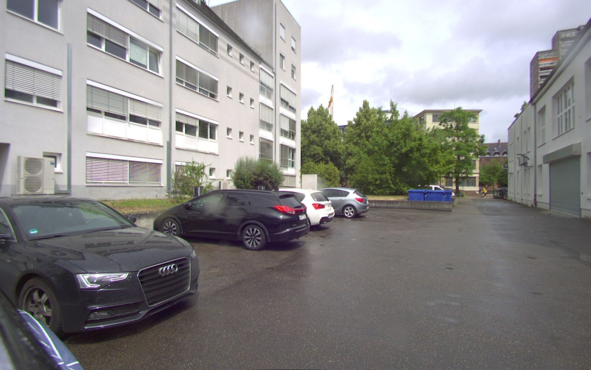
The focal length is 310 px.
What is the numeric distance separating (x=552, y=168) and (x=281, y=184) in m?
18.4

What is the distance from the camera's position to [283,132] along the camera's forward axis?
32772 millimetres

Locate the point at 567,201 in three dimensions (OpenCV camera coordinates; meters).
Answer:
(16.12, 1.01, 17.93)

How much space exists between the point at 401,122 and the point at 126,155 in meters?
23.5

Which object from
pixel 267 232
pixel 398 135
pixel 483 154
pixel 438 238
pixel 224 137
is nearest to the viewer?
pixel 267 232

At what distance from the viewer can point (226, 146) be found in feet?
75.1

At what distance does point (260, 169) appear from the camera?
727 inches

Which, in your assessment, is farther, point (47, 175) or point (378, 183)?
point (378, 183)

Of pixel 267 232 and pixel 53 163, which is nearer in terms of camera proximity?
pixel 267 232

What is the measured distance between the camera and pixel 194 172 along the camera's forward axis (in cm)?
1672

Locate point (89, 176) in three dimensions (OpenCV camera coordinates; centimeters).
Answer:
(-884, -30, 1349)

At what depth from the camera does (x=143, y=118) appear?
16035 mm

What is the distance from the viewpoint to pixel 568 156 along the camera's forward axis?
16498 millimetres

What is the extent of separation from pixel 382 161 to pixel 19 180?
24945 mm

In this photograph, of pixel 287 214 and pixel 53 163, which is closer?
pixel 287 214

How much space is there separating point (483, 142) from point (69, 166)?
5736 cm

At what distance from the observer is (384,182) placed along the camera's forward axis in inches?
1100

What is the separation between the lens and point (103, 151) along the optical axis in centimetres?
1401

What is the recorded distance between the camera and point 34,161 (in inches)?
433

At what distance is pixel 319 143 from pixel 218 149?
24.8 m

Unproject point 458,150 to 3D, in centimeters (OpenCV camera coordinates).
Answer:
(2870, -550, 5267)

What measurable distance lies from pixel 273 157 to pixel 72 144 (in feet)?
62.4

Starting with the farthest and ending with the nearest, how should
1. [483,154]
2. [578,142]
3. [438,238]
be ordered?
[483,154]
[578,142]
[438,238]
